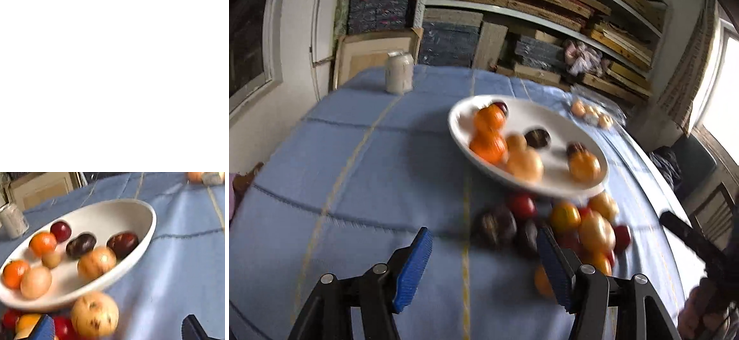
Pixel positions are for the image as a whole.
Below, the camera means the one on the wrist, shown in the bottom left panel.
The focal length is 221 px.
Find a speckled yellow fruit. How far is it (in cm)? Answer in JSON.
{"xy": [95, 315], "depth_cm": 18.5}
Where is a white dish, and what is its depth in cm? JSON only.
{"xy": [142, 242], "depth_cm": 23.8}
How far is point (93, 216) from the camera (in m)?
0.404
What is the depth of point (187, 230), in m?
0.297
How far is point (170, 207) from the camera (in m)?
0.367
